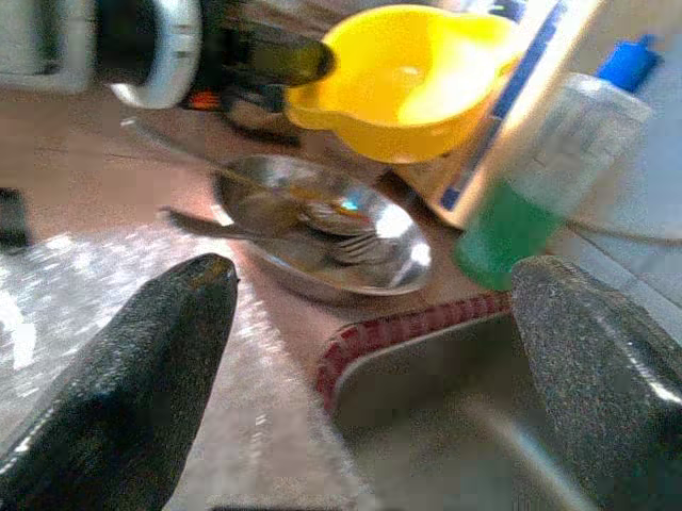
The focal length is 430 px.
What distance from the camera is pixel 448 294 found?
1.090ft

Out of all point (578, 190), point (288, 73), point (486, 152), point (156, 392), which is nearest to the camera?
point (156, 392)

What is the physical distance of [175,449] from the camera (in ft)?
0.23

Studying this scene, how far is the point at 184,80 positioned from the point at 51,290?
0.10 meters

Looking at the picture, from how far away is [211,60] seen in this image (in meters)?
0.19

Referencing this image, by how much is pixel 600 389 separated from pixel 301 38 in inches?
8.58

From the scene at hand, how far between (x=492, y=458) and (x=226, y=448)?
1.151 feet

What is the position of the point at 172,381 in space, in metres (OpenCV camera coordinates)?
(-0.026, 0.021, 0.067)

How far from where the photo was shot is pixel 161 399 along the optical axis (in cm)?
6.4

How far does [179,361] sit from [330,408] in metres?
0.16

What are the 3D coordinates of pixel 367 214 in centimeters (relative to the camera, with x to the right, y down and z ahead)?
(2.2, -2.8, 34.5)

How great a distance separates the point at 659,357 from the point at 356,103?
0.832 ft

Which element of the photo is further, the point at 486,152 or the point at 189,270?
the point at 486,152

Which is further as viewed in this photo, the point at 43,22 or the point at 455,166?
the point at 455,166

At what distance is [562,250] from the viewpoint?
1.586 ft

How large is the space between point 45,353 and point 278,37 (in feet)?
0.57

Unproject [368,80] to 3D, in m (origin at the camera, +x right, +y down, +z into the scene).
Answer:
(0.020, -0.116, 0.292)

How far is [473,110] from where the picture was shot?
0.24 meters

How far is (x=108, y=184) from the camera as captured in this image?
27.6 centimetres

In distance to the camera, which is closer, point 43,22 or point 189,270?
point 189,270

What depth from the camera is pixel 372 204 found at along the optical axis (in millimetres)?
346

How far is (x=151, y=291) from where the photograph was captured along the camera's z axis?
0.243 feet

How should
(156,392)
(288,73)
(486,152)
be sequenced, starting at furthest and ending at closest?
1. (486,152)
2. (288,73)
3. (156,392)
